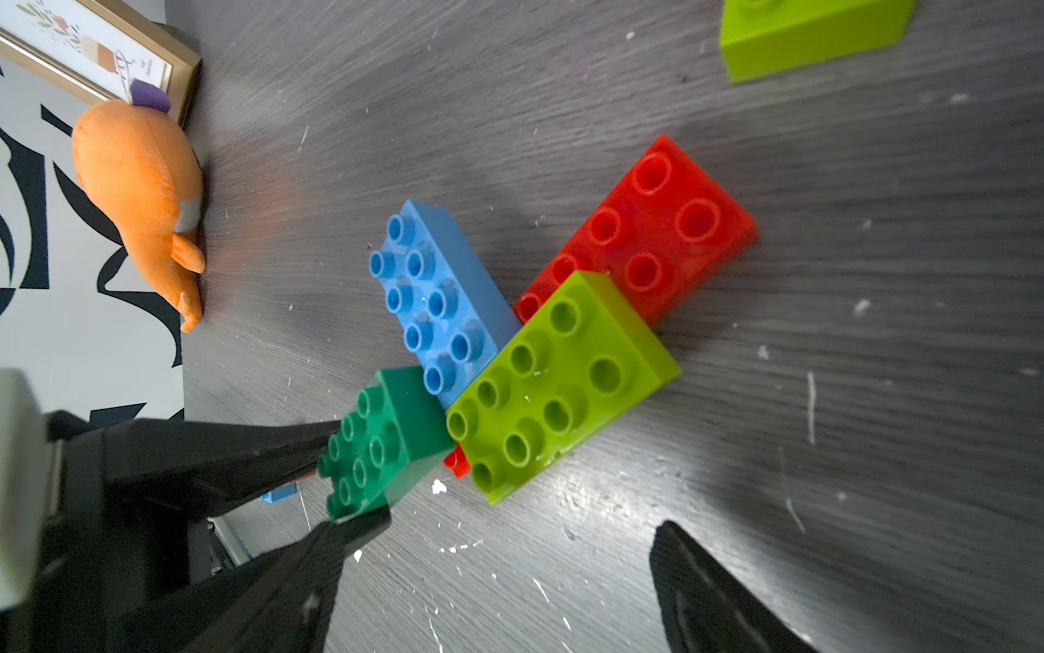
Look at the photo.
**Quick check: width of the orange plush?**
A gripper closing on the orange plush needs an opening of about 4.3 inches.

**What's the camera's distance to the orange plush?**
Seen from the camera, the orange plush lies at a depth of 14.8 inches.

